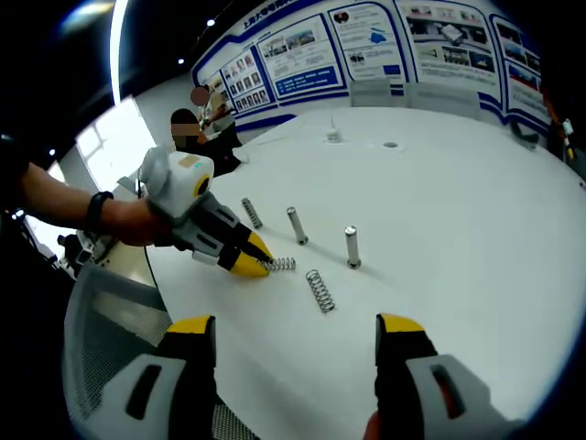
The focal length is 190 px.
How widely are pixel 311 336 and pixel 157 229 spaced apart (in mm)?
207

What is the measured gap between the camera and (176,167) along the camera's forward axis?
0.154 metres

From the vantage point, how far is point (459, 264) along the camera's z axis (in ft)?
0.547

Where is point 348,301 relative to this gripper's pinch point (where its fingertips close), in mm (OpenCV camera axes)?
(52, 17, 65)

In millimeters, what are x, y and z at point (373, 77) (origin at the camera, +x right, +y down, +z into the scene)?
(831, -1619, 1494)

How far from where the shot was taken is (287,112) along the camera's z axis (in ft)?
8.517

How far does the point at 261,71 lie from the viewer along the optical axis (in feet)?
7.284

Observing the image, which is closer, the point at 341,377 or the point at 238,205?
the point at 341,377

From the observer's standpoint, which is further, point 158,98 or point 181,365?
point 158,98

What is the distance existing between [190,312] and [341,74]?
249.2cm

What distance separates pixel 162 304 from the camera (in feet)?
0.936

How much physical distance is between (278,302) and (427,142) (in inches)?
21.00

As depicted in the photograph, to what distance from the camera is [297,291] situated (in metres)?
0.218

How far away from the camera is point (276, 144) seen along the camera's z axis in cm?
69.4

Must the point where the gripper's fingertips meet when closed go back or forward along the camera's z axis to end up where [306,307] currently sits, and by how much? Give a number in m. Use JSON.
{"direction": "forward", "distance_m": 0.074}

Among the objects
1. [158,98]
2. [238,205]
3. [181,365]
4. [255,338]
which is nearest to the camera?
[181,365]

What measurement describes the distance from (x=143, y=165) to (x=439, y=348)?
33.1 centimetres

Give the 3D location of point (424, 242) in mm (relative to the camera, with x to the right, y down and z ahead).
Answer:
(165, 20, 208)

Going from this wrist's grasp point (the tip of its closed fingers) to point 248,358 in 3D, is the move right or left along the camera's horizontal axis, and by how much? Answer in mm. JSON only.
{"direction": "left", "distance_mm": 55}

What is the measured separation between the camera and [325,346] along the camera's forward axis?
0.160m

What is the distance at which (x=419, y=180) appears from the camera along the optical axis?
298 millimetres

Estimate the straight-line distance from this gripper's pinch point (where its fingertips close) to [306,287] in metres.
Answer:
0.094

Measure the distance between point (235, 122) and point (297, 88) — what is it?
5.941ft

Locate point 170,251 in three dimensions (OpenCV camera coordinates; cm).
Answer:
(-28.3, 5.5, 36.5)

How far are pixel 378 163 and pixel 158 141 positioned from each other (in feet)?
14.755

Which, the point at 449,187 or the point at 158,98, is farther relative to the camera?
the point at 158,98

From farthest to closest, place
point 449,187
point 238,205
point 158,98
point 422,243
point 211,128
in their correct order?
point 158,98 > point 211,128 > point 238,205 > point 449,187 > point 422,243
